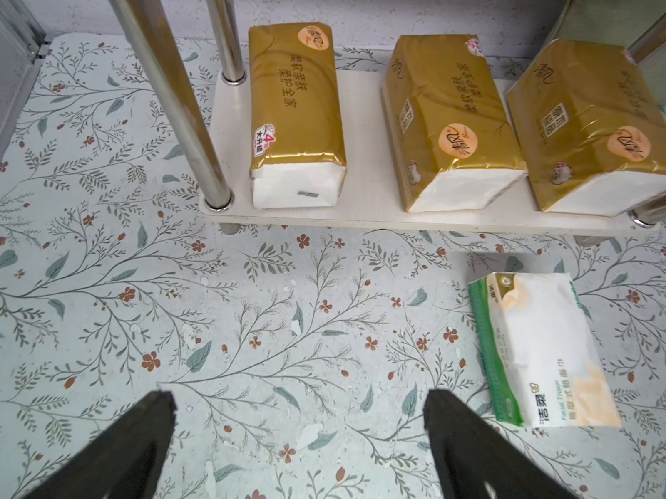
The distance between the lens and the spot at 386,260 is 35.0 centimeters.
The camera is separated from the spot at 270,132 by 21.5 centimeters.
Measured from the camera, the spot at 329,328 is 31.4 centimeters away.
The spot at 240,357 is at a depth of 28.9 centimeters.
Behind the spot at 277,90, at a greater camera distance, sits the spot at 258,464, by 3.5 centimeters.
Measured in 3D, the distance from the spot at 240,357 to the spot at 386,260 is 19.7 centimeters.
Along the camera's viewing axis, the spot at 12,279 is 27.5 centimeters out.
